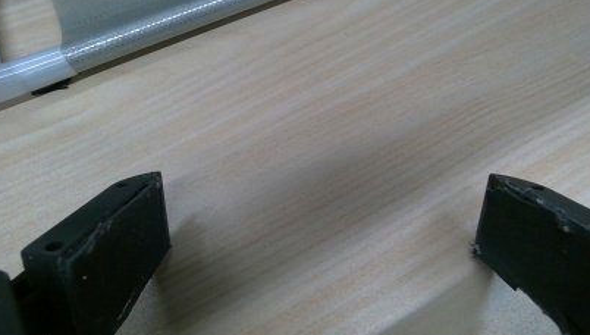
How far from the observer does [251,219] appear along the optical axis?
4.36 inches

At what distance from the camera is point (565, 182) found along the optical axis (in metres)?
0.118

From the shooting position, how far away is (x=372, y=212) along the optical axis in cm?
11.2

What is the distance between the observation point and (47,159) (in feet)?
0.392

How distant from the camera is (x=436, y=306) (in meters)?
0.099

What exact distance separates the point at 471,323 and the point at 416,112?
0.078m

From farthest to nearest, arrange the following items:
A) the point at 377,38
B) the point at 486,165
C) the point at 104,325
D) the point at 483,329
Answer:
the point at 377,38, the point at 486,165, the point at 483,329, the point at 104,325

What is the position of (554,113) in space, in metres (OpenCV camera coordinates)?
(0.107, -0.022, 0.131)

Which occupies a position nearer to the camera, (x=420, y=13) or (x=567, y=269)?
(x=567, y=269)

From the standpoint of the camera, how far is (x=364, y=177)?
11.8cm

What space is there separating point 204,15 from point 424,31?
10.1cm

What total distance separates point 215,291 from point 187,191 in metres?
0.036

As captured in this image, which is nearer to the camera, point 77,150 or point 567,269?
point 567,269

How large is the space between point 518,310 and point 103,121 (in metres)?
0.163

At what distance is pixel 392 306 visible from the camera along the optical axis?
9.9cm

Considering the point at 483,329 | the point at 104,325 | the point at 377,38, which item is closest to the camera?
the point at 104,325

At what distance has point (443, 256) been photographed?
10.6cm

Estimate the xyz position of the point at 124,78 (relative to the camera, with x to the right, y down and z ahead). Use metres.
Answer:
(-0.074, -0.038, 0.136)

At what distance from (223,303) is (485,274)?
8.5 cm

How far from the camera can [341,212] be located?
112mm

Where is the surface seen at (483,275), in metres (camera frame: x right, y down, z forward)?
(0.062, 0.035, 0.103)
